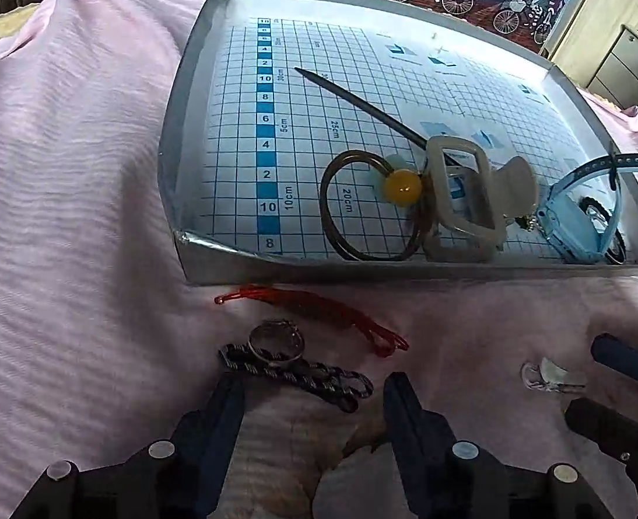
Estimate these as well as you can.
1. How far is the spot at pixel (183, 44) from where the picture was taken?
7.3 inches
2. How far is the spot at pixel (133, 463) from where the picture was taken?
2.5 inches
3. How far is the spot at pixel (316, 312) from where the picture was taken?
5.5 inches
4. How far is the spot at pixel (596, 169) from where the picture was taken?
6.0 inches
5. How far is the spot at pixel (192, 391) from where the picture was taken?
4.1 inches
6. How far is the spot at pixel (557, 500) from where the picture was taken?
2.0 inches
